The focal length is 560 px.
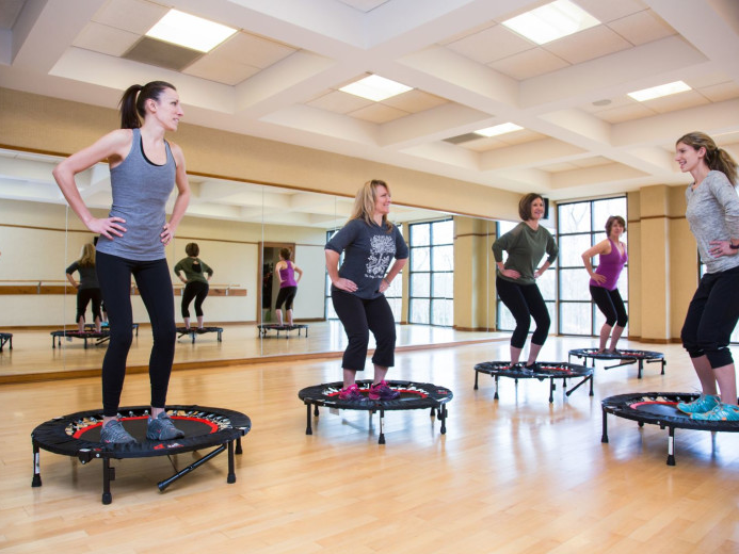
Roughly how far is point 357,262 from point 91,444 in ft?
5.87

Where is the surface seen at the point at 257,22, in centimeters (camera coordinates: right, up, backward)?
(-81, 183, -405)

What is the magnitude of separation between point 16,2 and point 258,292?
151 inches

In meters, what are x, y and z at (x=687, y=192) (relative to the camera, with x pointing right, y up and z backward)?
(1.80, 0.48, -3.22)

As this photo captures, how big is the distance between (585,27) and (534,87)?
115 cm

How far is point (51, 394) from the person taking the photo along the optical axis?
4497 mm

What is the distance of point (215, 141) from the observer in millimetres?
6450

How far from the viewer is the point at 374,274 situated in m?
3.53

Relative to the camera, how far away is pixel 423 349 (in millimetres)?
8822

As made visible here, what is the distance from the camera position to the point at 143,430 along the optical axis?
2.65 meters

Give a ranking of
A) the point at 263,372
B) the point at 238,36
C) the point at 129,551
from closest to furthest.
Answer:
1. the point at 129,551
2. the point at 238,36
3. the point at 263,372

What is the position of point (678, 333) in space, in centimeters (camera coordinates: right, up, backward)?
(544, -100, -1000)

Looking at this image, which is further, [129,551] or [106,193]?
[106,193]

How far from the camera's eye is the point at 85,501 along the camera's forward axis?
215 centimetres

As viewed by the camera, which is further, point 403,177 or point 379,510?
point 403,177

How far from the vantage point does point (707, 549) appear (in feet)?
5.81

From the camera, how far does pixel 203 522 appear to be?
195 cm

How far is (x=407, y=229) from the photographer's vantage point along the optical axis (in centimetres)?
1026

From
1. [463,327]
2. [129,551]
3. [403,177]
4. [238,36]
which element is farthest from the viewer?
[463,327]

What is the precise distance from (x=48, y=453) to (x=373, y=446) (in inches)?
64.9

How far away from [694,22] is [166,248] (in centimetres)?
546

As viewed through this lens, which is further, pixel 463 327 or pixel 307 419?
pixel 463 327

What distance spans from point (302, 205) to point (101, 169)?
2476 millimetres
